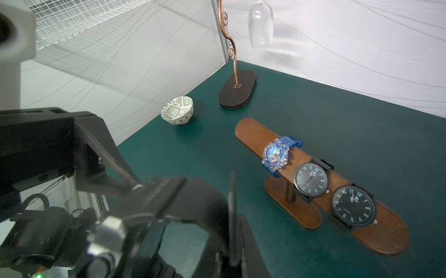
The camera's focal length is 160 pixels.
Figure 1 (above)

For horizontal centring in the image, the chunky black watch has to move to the left.
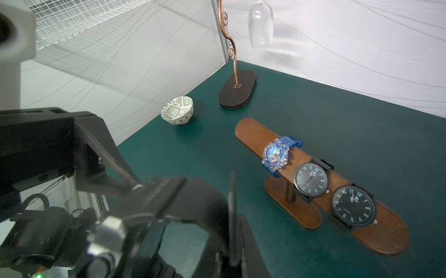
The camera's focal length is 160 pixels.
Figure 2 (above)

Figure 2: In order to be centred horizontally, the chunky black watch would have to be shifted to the left.
